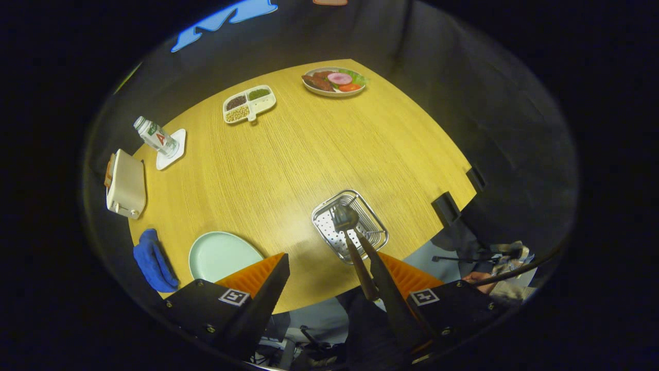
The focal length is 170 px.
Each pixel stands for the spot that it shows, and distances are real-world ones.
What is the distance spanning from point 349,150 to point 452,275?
163.0cm

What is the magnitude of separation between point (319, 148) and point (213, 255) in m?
0.358

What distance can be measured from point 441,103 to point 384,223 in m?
0.495

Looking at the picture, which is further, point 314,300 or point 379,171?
point 379,171

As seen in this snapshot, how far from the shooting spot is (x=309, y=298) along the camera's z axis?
24.4 cm

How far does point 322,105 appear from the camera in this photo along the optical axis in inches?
16.68

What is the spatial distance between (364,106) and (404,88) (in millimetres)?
270

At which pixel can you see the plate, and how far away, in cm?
(222, 254), 24.6 cm

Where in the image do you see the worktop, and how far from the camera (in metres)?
[309,149], 0.363 metres

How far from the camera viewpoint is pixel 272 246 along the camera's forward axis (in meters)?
0.278

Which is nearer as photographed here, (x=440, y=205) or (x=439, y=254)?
(x=440, y=205)

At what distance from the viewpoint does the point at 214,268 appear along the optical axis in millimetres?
230

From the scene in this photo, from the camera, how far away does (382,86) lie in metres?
0.505

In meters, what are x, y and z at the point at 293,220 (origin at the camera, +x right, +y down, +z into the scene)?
(-0.077, 0.071, 0.301)

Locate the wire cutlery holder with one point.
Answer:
[334,236]

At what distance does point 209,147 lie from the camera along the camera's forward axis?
0.339 metres

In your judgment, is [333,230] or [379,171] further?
[379,171]

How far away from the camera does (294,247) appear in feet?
0.926

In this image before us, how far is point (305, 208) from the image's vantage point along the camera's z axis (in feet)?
1.025

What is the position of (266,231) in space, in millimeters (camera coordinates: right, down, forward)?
(-129, 94, 288)
